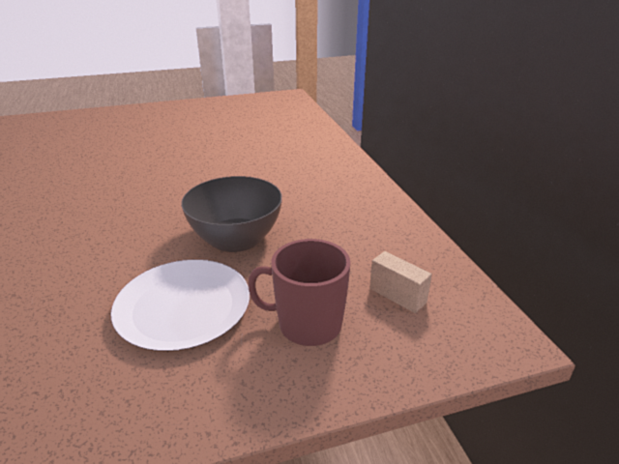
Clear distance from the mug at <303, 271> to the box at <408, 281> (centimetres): 6
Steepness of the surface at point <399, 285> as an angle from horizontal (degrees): 90
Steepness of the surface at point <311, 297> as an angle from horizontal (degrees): 88
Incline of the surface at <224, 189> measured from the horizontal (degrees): 73
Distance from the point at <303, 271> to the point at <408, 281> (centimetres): 14
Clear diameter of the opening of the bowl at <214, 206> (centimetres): 15
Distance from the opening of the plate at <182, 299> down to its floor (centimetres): 1
